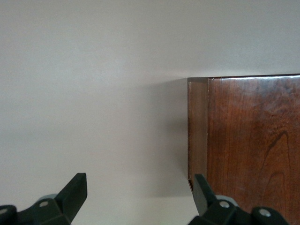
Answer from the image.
Forward gap along the approach axis between gripper tips and the box seen at x=253, y=140? -> In the gripper's forward direction, the gap from the tips to the box seen at x=253, y=140 measures 21.0 centimeters.
Measure the sideways offset of the box seen at x=253, y=140 from the jaws. -> The TCP must translate sideways to align with the box seen at x=253, y=140, by 22.1 centimeters to the right.
